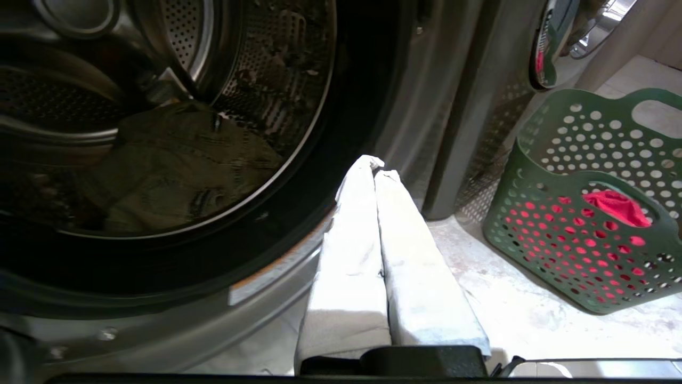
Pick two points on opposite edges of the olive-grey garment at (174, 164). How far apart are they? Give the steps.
Real size ≈ 25.3 cm
Edge pixels: (93, 203), (246, 130)
Size in the image = √((246 − 93)² + (203 − 130)²) = 170 px
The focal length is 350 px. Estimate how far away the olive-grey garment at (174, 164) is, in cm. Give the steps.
Distance from the camera = focal length × real size ÷ size in the image = 350 × 25.3 ÷ 170 = 52.1 cm
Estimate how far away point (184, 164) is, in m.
0.54
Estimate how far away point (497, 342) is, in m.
0.69
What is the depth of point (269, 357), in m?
0.51
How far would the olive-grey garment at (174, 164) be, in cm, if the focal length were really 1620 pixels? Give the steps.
Distance from the camera = focal length × real size ÷ size in the image = 1620 × 25.3 ÷ 170 = 241.1 cm
